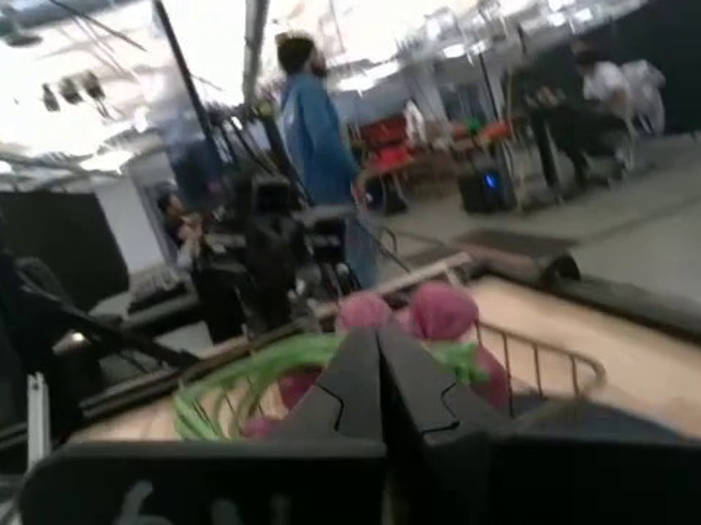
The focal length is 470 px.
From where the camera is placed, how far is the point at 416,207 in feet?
16.62

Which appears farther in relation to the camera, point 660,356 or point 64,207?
point 64,207

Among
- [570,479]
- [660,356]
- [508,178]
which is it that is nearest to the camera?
[570,479]

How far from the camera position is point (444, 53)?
463.6 cm

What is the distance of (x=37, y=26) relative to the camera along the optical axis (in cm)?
357.9

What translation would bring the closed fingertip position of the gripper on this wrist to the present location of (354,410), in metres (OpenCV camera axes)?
(-0.003, 0.002, -0.041)

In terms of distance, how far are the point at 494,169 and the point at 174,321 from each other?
3946mm

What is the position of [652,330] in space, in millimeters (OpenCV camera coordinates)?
(314, 71, 516)

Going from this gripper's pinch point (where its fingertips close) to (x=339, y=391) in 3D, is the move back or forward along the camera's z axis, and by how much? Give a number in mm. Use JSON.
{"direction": "back", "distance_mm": 37}

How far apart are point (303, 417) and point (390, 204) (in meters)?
5.08

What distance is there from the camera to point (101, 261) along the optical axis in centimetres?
237.9

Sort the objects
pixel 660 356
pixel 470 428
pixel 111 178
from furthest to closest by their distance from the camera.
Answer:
pixel 111 178 → pixel 660 356 → pixel 470 428

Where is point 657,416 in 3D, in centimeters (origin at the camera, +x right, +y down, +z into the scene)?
(24.3, 12.2, 39.0)

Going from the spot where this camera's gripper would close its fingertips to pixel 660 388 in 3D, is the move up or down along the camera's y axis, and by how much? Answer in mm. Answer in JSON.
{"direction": "down", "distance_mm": 89}

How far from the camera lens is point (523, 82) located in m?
4.47

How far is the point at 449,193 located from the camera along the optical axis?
16.059ft

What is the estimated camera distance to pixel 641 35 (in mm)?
4132

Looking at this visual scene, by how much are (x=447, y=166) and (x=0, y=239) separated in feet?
14.95

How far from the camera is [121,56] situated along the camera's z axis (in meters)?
3.91

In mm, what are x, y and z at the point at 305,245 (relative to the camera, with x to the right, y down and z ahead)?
(-60, -22, 632)

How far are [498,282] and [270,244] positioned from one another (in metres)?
0.41

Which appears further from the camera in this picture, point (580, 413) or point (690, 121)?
point (690, 121)

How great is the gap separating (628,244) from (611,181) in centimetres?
165.2

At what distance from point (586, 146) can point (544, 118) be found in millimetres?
448

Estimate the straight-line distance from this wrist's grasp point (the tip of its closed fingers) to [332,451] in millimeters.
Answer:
74

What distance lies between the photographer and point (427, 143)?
4.84 metres
